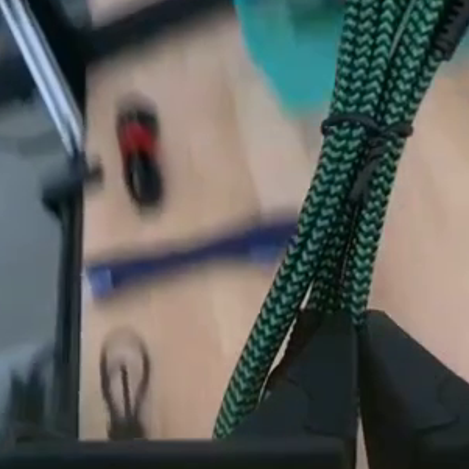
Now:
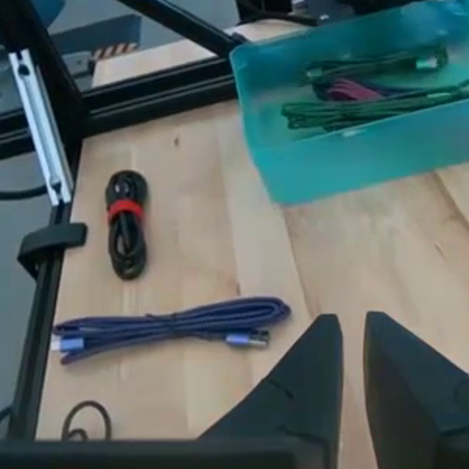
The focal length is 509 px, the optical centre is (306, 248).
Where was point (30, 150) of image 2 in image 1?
[36, 91]
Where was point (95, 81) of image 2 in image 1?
[89, 8]
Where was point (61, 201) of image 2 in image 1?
[73, 138]
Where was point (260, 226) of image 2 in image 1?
[275, 140]
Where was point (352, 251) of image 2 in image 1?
hidden
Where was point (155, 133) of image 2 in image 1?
[157, 56]
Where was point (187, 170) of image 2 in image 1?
[194, 91]
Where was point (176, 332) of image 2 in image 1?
[200, 257]
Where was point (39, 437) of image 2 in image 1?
[82, 369]
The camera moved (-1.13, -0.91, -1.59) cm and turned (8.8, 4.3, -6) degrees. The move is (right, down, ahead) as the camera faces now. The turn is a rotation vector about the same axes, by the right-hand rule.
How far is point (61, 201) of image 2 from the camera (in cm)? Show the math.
Match in image 1: (73, 138)
Lens distortion: small
Without the rotation = (73, 138) rotated by (-8.8, -4.3, 6) degrees = (41, 189)
Shift in x = 41 - 61 = -20 px
Pixels from centre = 41 - 306 = -265 px
Depth = (focal length · move right - pixels from centre · move ahead) / shift = (509 · (-1.13) - (-265) · (-1.59)) / (-20) = (-575.17 - 421.35) / (-20) = -996.52 / (-20) = 49.8 cm
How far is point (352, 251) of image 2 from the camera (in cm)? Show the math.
Match in image 1: hidden, so can't triangulate
Depth by eye ≈ 39.6 cm
